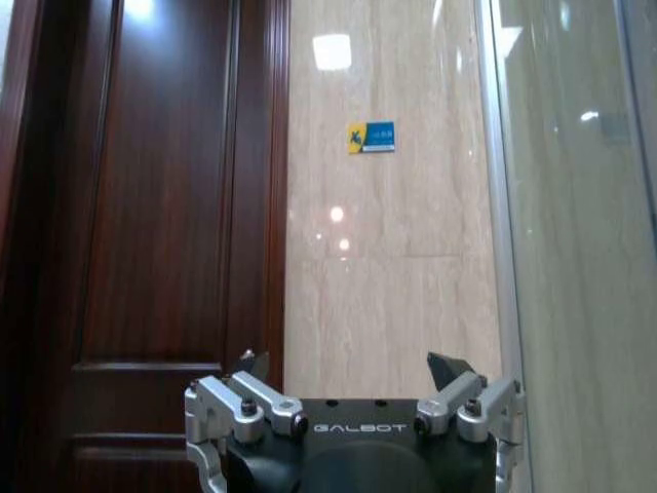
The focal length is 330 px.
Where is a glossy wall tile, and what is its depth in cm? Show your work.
Location: (391, 272)
Edges: (288, 198), (488, 198)
Span in the image = 488 - 288 = 200 px
Actual span: about 48.4 cm
Depth = focal length * actual span / span in the image = 330 * 48.4 / 200 = 79.9 cm
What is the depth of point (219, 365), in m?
0.879
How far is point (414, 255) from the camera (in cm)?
79.0
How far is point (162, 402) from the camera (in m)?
0.875
